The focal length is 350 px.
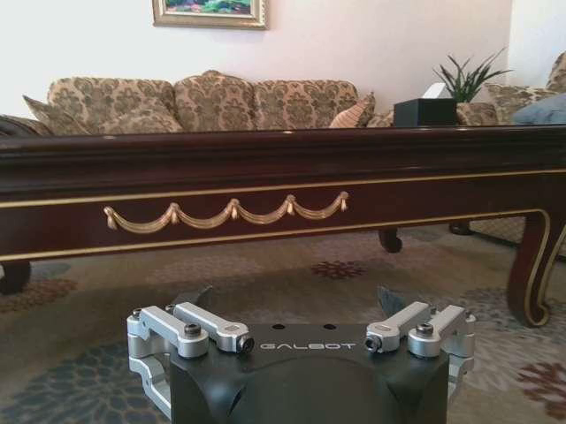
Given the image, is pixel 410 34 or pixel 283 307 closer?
pixel 283 307

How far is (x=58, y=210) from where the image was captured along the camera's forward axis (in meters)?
0.582

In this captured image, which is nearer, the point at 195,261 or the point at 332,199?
the point at 332,199

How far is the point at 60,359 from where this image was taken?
2.677 feet

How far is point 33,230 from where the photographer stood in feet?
1.902

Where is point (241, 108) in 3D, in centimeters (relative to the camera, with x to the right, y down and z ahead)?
(-24.4, -71.6, 232.4)

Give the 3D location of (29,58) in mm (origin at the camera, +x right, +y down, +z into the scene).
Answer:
(-1640, -1031, 2263)

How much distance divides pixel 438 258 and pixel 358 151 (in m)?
0.971

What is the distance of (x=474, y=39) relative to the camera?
9.508 feet

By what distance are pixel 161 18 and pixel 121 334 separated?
7.460 ft

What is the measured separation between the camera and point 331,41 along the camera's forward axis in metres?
2.664

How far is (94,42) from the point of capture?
2328mm

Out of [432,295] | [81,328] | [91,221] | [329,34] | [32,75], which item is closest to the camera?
[91,221]

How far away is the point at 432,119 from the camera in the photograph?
0.895 m

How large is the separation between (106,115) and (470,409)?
2.270 meters

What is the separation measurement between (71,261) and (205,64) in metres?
1.679

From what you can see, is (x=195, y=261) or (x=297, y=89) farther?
(x=297, y=89)

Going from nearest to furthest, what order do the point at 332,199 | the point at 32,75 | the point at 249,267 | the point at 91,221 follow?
the point at 91,221
the point at 332,199
the point at 249,267
the point at 32,75

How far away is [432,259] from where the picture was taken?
1.420 metres

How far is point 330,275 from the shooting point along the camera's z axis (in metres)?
1.296

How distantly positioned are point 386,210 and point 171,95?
6.366ft

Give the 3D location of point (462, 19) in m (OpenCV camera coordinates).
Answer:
(1.531, -1.625, 2.848)

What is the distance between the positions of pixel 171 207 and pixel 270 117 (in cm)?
183.9
